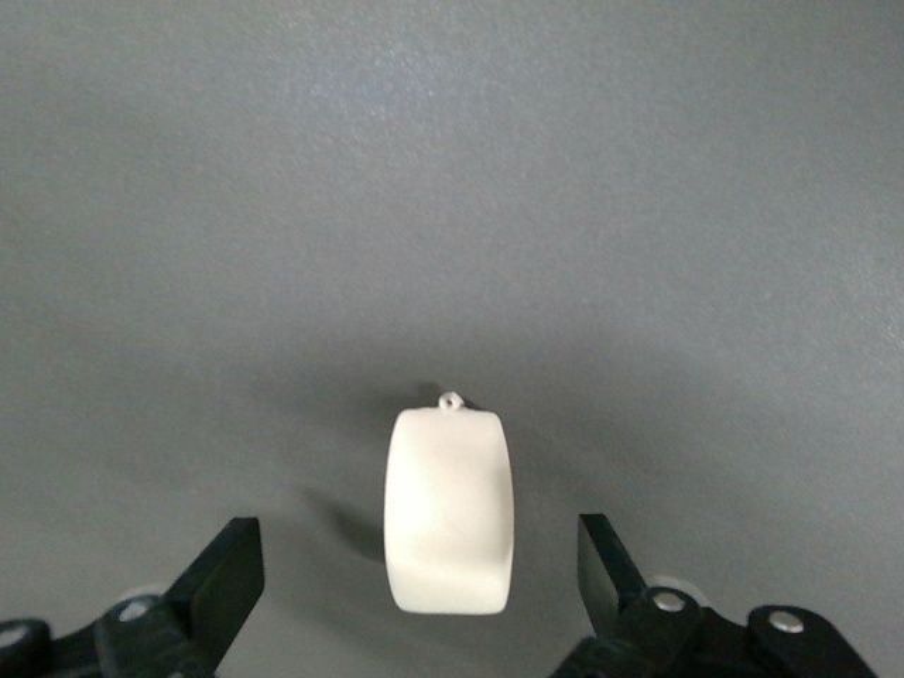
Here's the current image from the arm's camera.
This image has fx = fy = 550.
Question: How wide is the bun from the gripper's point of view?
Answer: 35 millimetres

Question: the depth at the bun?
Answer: 144 millimetres

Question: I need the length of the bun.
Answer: 65 millimetres

